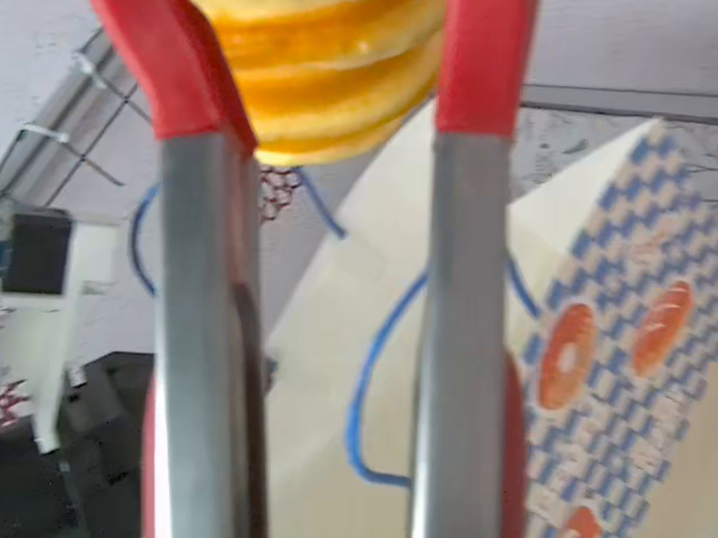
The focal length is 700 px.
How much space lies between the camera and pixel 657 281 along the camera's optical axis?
14.48 inches

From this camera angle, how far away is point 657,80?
0.680m

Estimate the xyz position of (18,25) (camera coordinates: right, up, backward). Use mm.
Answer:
(-329, 219, -627)

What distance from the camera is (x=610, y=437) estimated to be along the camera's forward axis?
38.9cm

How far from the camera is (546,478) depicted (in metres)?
0.361

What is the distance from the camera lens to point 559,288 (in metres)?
0.327

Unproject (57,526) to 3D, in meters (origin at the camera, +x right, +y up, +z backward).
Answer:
(-0.126, -0.097, -0.305)

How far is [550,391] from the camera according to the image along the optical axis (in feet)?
1.133

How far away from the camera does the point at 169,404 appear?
66 mm

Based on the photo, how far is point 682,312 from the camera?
1.286ft

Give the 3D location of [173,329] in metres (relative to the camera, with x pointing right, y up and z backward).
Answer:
(-0.017, -0.005, -0.066)

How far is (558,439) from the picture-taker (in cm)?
36.1

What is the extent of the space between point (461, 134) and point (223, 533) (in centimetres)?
4.0
